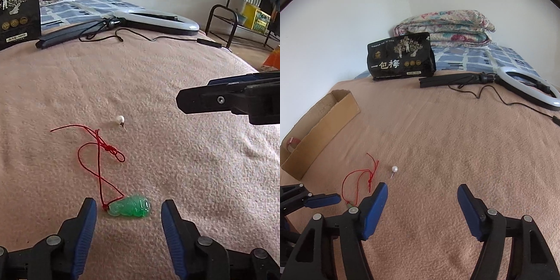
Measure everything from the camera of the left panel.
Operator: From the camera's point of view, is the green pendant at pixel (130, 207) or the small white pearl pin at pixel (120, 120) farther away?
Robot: The small white pearl pin
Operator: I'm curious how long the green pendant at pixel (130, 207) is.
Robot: ~3.1 cm
